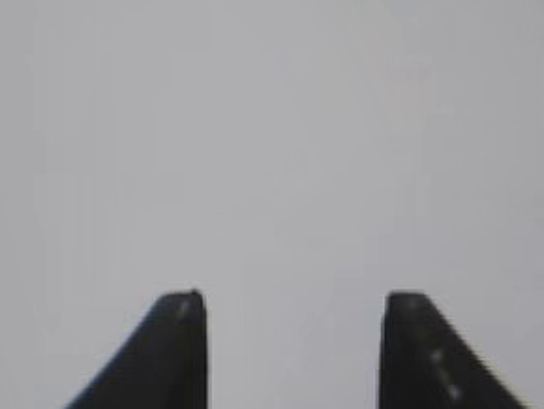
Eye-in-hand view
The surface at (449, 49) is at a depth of 405 millimeters.
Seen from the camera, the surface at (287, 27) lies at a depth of 405 millimeters.
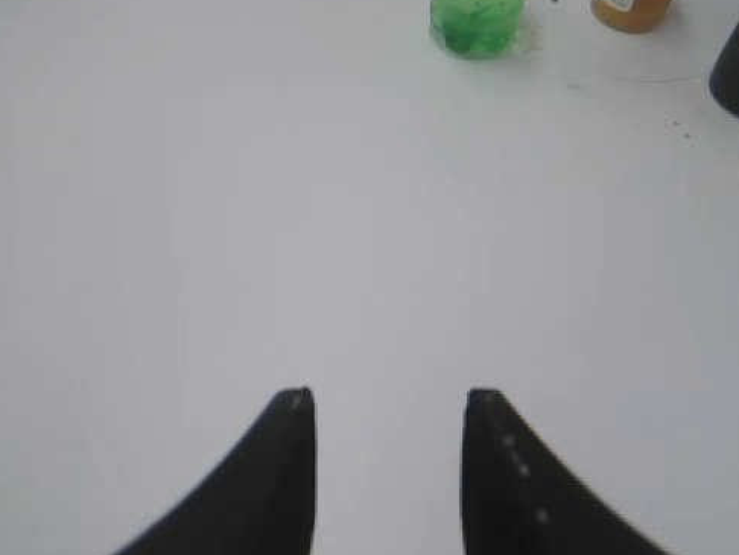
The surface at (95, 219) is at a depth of 374 millimeters.
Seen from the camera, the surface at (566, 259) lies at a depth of 380 millimeters.
